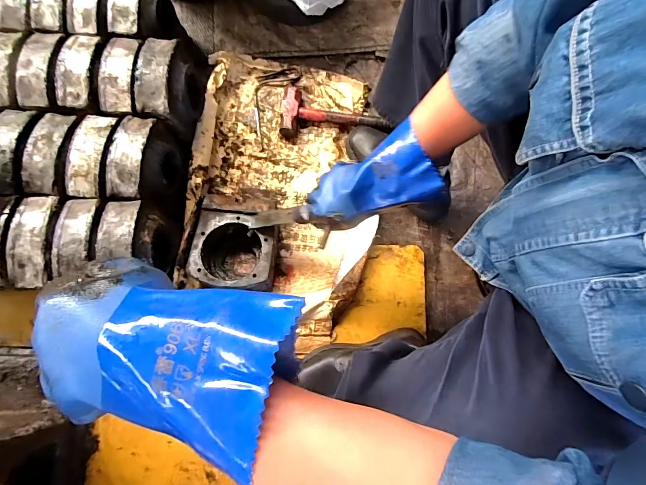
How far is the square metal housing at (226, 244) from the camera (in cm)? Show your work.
Edge pixels: (189, 251), (276, 251)
Physical span ≈ 17.9 cm
Apparent span = 276 - 189 = 87 px
Focal length ≈ 340 px
Distance = focal length × physical span / apparent span = 340 × 17.9 / 87 = 70.0 cm
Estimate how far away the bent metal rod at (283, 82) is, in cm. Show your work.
Edge pixels: (300, 71), (260, 150)
Physical span ≈ 21.1 cm
Apparent span = √((300 - 260)² + (150 - 71)²) = 89 px
Distance = focal length × physical span / apparent span = 340 × 21.1 / 89 = 80.6 cm
